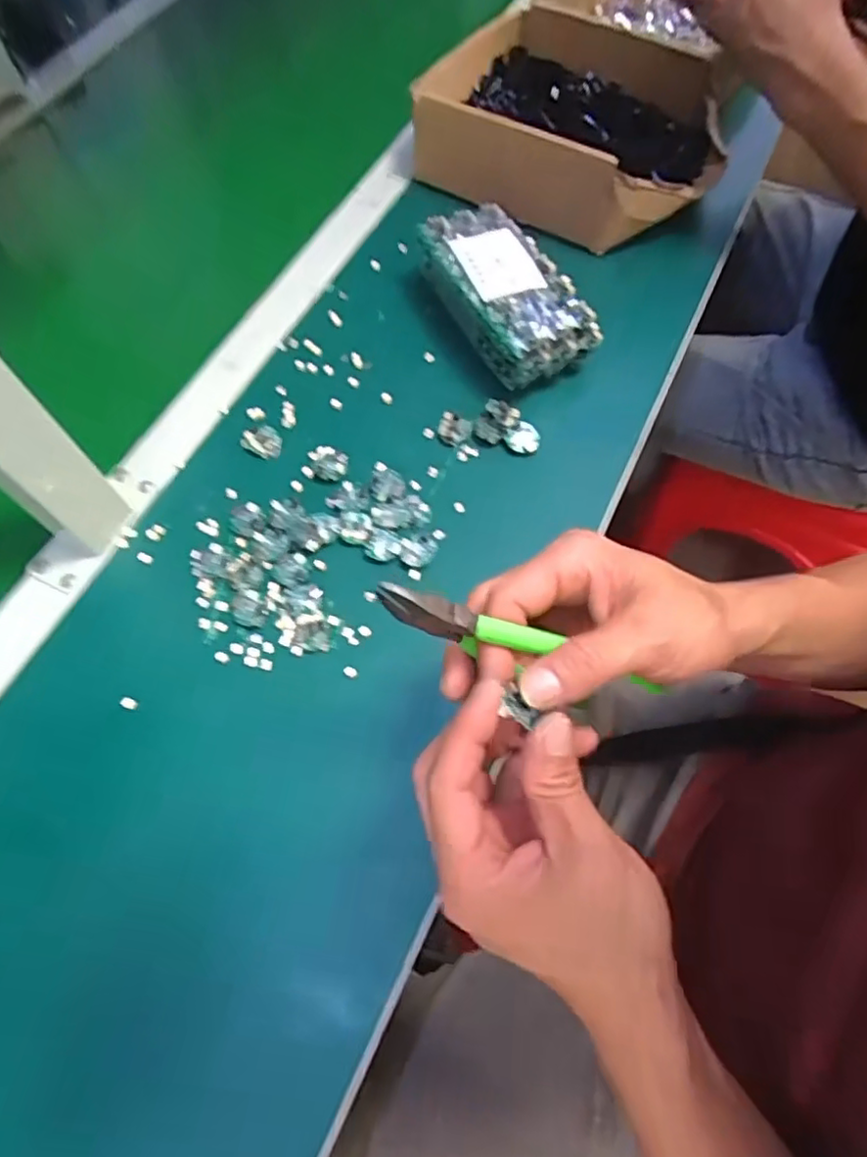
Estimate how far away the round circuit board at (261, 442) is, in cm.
47.2
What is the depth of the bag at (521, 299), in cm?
50.8
